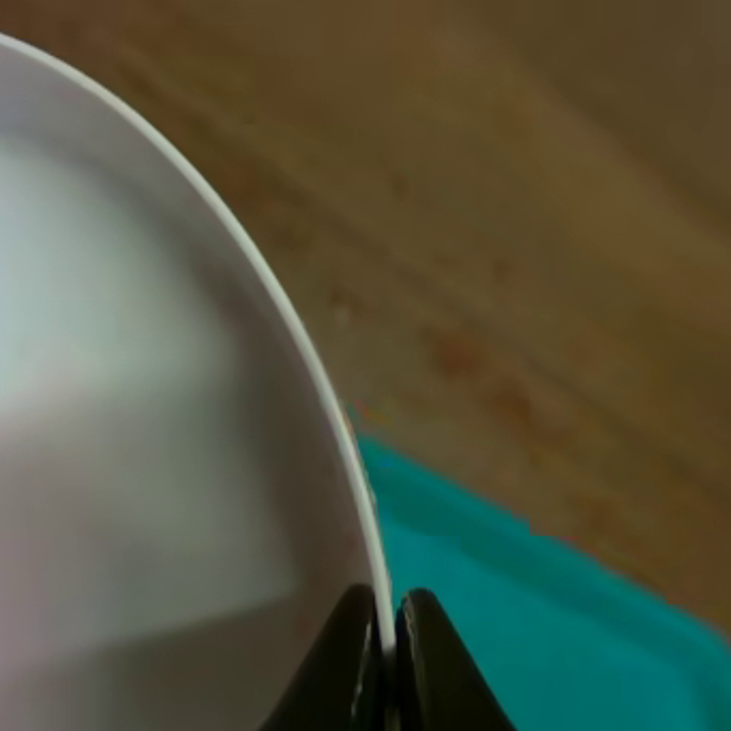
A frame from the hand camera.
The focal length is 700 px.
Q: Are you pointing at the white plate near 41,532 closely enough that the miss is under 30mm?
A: nope
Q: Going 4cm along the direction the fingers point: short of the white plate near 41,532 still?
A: nope
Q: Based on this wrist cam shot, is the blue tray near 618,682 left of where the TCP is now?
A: nope
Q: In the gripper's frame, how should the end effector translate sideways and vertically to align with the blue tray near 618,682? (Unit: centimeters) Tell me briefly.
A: Move the gripper 8.4cm right and 13.8cm down.
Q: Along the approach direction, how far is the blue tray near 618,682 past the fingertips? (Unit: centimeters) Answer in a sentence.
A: To be level with the blue tray near 618,682, the gripper must still advance 11.2cm.
